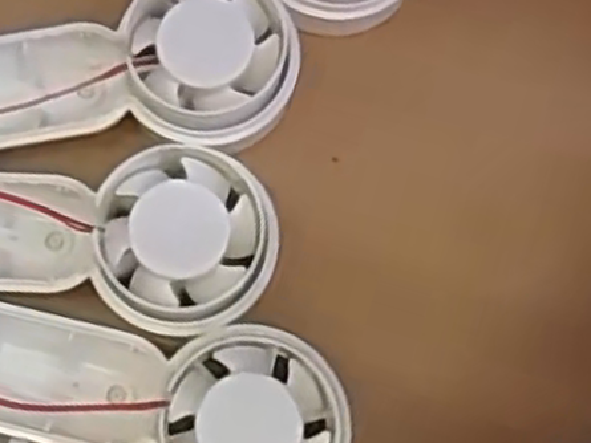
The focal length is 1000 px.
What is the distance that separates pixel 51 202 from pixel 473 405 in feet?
0.39

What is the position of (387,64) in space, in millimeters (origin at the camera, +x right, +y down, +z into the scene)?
(25, -43, 280)

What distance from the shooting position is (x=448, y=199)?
0.907ft

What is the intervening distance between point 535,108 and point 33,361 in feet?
0.49

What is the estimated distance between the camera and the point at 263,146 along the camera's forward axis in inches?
10.61

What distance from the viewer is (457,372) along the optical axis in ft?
0.87

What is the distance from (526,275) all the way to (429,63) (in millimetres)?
63

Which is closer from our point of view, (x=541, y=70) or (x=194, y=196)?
(x=194, y=196)

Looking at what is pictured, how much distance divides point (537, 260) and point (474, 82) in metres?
0.05

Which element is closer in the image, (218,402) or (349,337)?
(218,402)

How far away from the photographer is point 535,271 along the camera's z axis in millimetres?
273

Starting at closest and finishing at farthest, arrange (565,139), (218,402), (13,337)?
(218,402), (13,337), (565,139)

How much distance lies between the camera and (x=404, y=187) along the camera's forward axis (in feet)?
0.91

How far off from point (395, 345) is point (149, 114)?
0.09m

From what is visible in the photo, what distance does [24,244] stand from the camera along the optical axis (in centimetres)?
25.7

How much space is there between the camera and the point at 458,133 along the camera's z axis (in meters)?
0.28

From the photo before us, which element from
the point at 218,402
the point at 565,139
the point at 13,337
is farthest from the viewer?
the point at 565,139

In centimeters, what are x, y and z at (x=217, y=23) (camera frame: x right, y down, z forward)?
(-2.0, -5.0, 25.1)

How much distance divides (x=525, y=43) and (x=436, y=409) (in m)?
0.10

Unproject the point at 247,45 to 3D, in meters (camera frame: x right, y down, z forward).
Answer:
(-0.012, -0.044, 0.250)

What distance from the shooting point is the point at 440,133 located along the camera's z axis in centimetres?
27.9

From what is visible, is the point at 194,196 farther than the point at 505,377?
No

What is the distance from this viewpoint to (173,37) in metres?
0.25
